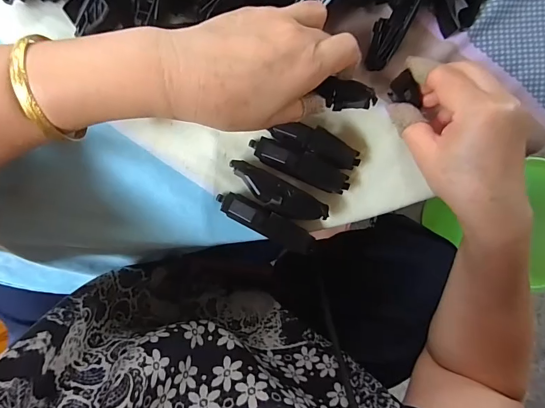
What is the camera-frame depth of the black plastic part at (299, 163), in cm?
27.8
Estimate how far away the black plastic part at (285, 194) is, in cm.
27.3
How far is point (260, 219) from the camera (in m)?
0.26
